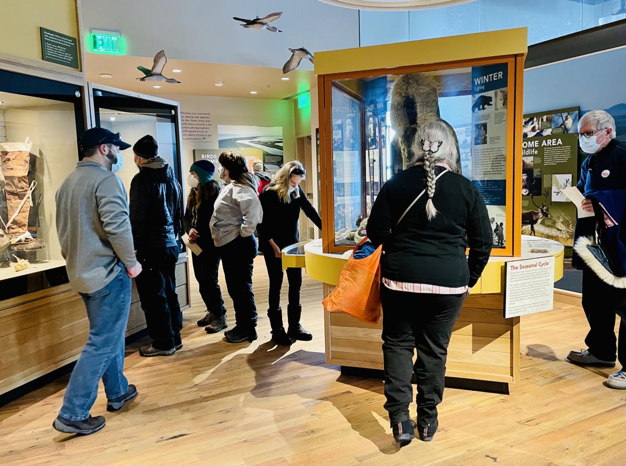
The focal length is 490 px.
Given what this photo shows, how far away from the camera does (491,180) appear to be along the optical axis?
107 inches

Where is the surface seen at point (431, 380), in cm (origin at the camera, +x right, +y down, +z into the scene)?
(55, 68, 227)

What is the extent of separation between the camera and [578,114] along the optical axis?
4.73 meters

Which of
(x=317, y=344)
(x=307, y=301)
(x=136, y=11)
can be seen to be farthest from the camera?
(x=136, y=11)

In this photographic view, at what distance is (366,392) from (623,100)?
11.3 ft

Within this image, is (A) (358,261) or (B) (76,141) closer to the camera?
(A) (358,261)

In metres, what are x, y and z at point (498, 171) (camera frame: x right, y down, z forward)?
(1.02, -0.34, 2.69)

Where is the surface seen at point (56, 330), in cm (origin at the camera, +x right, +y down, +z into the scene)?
(-167, 64, 319)

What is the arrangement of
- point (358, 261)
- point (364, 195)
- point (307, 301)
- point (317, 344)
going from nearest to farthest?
point (358, 261), point (364, 195), point (317, 344), point (307, 301)

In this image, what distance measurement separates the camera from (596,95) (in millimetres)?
4535

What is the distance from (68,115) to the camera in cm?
339

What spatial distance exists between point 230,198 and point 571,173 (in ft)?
11.2

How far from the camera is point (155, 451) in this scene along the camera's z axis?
234 centimetres

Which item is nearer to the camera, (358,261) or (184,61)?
(358,261)

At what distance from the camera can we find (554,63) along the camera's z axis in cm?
487

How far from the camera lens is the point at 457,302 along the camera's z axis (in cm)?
220

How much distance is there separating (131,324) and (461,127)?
9.65 ft

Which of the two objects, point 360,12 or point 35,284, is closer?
point 35,284

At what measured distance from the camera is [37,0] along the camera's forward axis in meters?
3.05

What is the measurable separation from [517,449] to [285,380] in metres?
1.43

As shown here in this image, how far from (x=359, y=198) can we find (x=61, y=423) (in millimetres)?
2029

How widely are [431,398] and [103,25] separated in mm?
5878

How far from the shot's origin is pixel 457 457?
221 cm
